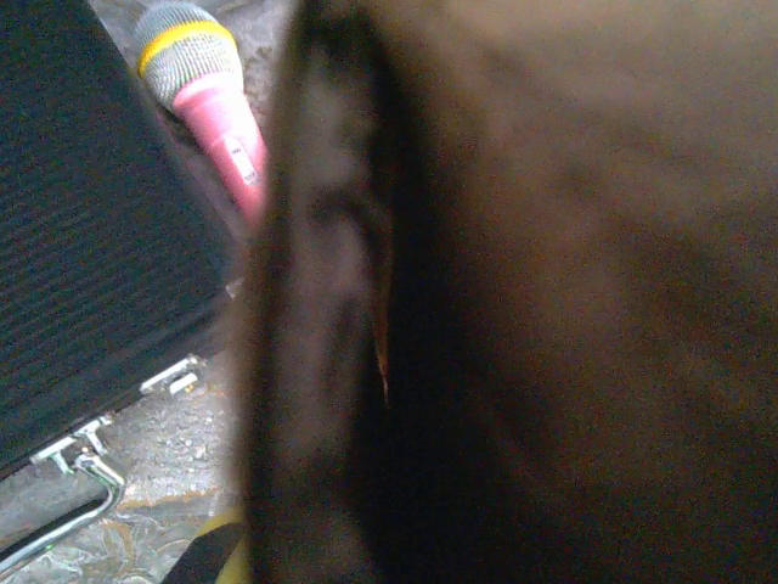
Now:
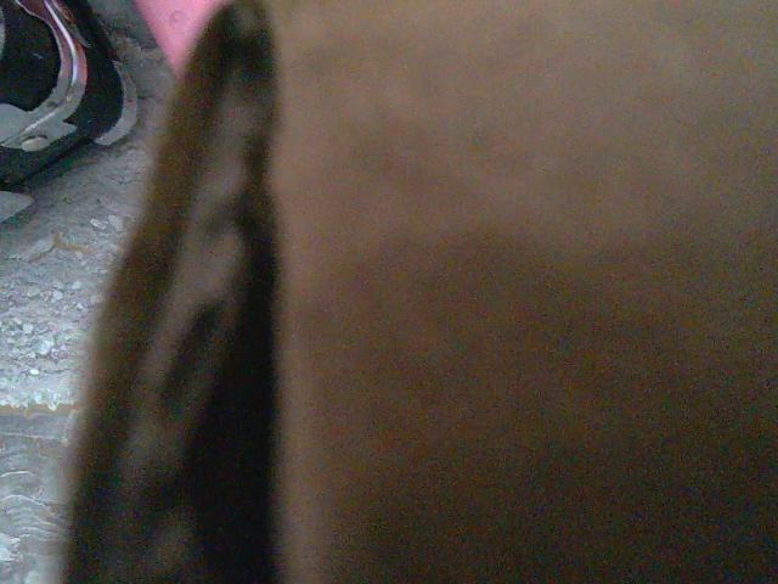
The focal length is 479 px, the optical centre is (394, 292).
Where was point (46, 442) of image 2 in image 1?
[198, 516]
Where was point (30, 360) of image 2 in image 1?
[189, 463]
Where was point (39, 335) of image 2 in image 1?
[196, 446]
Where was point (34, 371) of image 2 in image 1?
[191, 470]
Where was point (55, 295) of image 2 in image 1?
[207, 419]
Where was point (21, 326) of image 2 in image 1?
[184, 442]
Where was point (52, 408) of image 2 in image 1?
[202, 492]
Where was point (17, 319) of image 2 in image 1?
[181, 437]
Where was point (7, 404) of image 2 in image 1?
[171, 494]
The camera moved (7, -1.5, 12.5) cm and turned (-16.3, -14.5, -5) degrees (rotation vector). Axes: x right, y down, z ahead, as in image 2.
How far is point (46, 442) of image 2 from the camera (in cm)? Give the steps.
In image 1: (198, 516)
Lens distortion: small
Without the rotation = (198, 516) rotated by (16.3, 14.5, 5) degrees = (328, 346)
Disparity in x = 328 − 46 = 282 px
Pixels from centre = 328 − 394 = -66 px
Depth = (focal length × move right − pixels from centre × move ahead) / disparity = (479 × 7 − (-66) × 12.5) / 282 = (3353 − (-825)) / 282 = 4178 / 282 = 14.8 cm
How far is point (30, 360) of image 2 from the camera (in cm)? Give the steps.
In image 1: (189, 463)
Lens distortion: small
Without the rotation = (189, 463) rotated by (16.3, 14.5, 5) degrees = (321, 302)
Disparity in x = 321 − 30 = 291 px
Pixels from centre = 321 − 394 = -73 px
Depth = (focal length × move right − pixels from centre × move ahead) / disparity = (479 × 7 − (-73) × 12.5) / 291 = (3353 − (-912.5)) / 291 = 4265.5 / 291 = 14.7 cm
